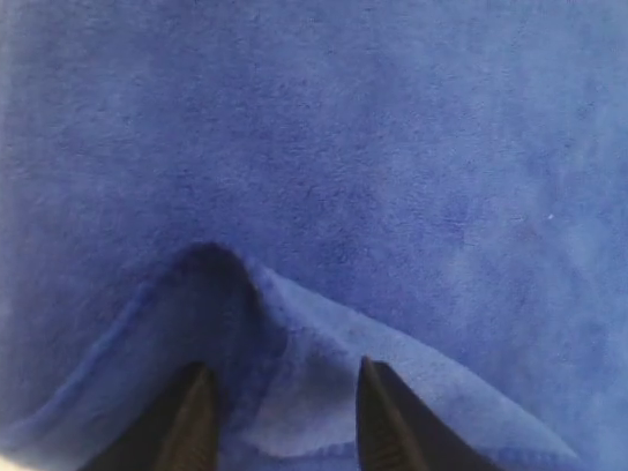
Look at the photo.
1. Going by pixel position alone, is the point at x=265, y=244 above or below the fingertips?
Above.
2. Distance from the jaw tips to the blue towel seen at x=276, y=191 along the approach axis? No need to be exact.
0.03 metres.
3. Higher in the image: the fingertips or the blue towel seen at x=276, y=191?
The blue towel seen at x=276, y=191.
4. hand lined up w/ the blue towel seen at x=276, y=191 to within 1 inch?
No.
